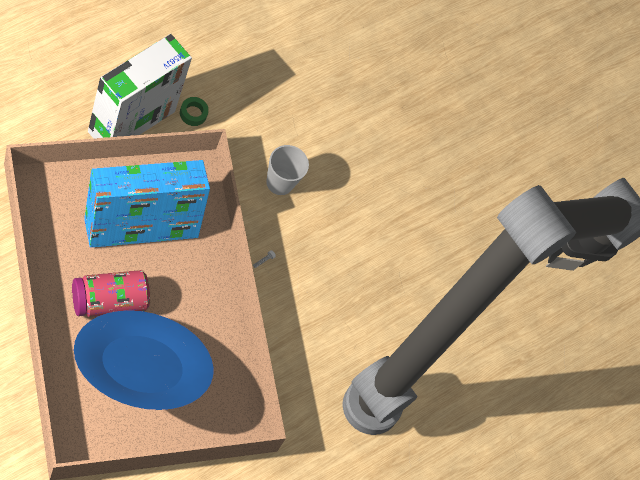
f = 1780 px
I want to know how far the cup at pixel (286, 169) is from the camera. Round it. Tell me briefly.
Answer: It's 11 feet away.
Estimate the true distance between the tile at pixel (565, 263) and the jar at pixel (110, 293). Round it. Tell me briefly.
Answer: Just about 3 feet.
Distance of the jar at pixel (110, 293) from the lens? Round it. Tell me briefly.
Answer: Looks like 10 feet.
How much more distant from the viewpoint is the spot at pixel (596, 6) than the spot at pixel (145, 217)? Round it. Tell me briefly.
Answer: The gap is 2 feet.
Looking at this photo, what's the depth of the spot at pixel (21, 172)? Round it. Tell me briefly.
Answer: Depth: 11 feet.
